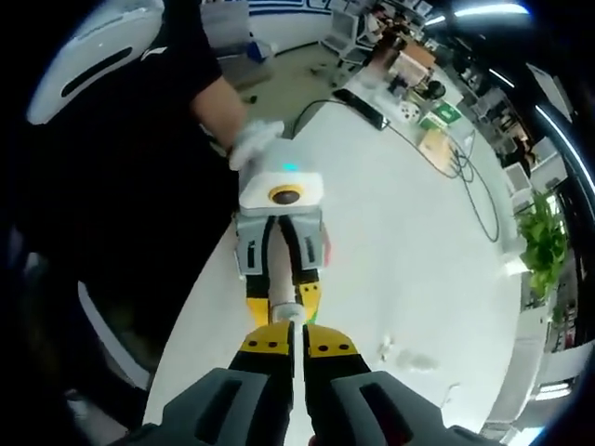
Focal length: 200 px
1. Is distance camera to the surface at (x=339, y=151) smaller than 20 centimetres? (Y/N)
N
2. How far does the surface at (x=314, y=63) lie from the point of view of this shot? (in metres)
The depth is 1.983 metres.
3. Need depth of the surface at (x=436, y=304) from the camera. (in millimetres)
About 308 millimetres from the camera.
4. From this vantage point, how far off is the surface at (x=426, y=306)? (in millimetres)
Looks like 300 millimetres.
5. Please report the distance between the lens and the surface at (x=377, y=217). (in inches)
Close to 12.9 inches.
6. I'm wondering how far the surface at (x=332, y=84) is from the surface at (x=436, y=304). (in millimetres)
They're about 2408 millimetres apart.
